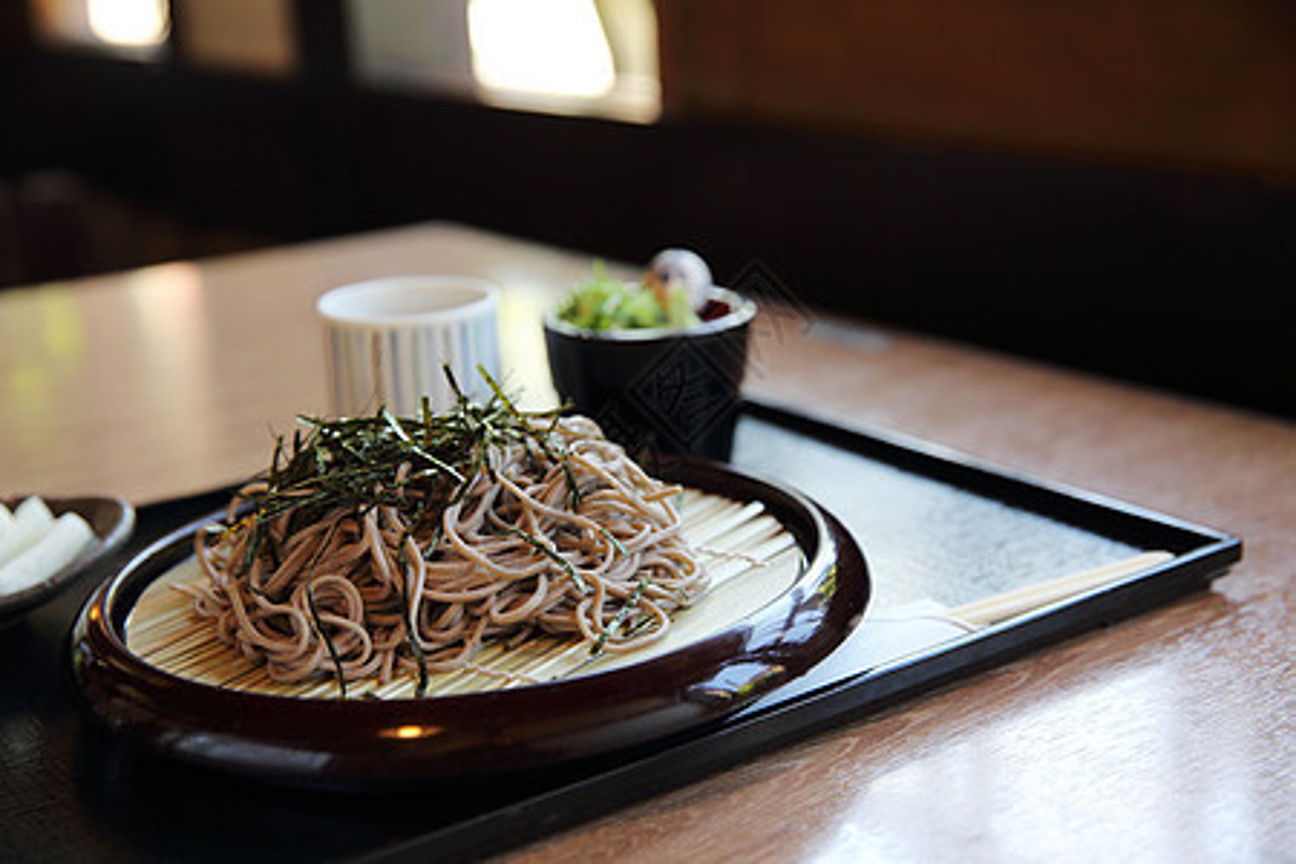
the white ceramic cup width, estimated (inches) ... 2.8
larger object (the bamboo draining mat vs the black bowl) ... bamboo draining mat
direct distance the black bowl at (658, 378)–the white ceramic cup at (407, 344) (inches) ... 4.0
